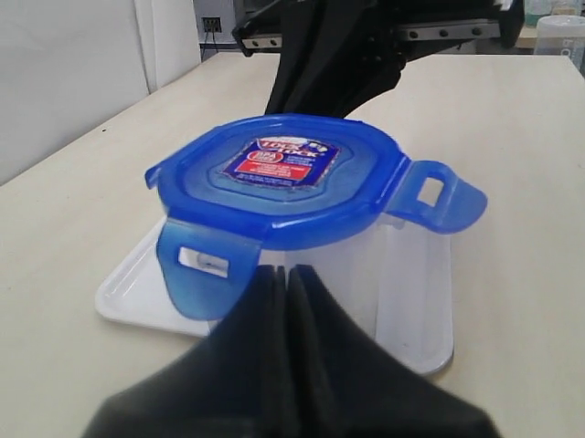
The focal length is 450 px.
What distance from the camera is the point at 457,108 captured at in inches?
25.02

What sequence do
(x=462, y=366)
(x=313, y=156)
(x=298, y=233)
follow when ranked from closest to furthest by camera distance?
(x=298, y=233) < (x=313, y=156) < (x=462, y=366)

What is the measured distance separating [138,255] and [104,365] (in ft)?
0.371

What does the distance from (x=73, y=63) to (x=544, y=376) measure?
2.178ft

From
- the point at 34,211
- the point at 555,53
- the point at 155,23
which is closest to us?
the point at 34,211

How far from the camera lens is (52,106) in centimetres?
61.9

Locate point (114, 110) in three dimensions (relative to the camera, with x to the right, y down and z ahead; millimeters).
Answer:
(-286, -143, 737)

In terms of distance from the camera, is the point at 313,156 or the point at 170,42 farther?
the point at 170,42

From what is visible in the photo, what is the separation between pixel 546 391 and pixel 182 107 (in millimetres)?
628

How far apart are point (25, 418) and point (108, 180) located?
12.10 inches

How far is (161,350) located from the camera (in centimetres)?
31.3

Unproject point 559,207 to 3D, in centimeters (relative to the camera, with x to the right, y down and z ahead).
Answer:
(24.8, 0.8, 41.8)

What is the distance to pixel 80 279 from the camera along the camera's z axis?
0.386m

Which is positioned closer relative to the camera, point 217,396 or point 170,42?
point 217,396

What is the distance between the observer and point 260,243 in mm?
130

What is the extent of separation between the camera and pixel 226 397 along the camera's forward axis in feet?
0.196

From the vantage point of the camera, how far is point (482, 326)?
0.309 meters

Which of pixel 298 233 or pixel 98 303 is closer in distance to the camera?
pixel 298 233

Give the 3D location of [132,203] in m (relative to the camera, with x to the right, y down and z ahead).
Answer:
(-0.170, 0.005, 0.487)

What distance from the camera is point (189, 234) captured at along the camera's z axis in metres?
0.136

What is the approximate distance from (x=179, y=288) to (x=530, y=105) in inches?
24.51

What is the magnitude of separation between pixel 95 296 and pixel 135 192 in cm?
16.9

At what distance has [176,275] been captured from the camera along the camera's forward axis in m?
0.139
